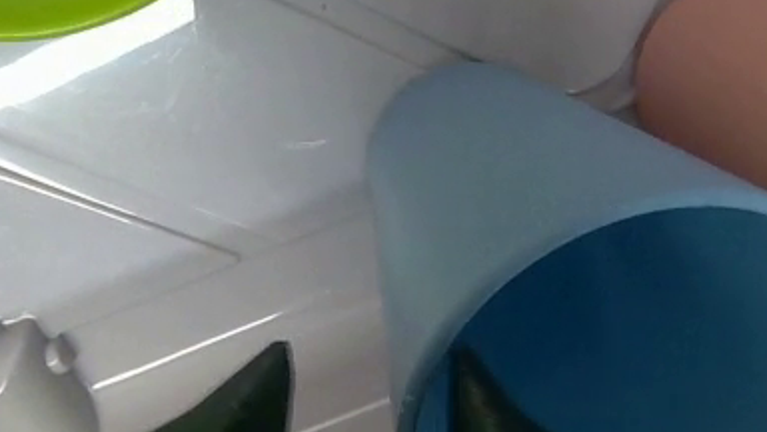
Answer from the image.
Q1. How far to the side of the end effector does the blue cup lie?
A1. To line the gripper up with the blue cup, it needs to move 72 mm to the right.

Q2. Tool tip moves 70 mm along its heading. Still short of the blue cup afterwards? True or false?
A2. False

